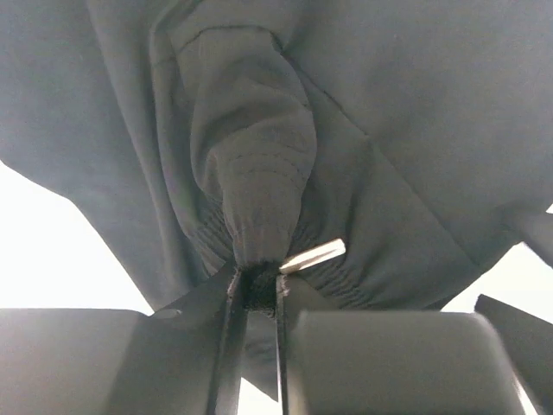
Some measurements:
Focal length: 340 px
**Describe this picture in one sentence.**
A gripper's two dark jaws are closed on a piece of dark grey cloth with gathered edges, against a bright white background.

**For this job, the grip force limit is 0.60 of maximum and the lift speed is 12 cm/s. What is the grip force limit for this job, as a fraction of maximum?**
The grip force limit is 0.60 of maximum.

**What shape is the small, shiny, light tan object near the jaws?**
Thin and elongated, like a short strip

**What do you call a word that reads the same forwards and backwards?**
It is called a palindrome.

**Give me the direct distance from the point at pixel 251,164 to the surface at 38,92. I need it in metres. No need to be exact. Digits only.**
0.10

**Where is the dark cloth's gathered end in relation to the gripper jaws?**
The gathered end is between the two gripper jaws.

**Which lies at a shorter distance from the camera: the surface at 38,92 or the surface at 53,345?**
surface at 53,345

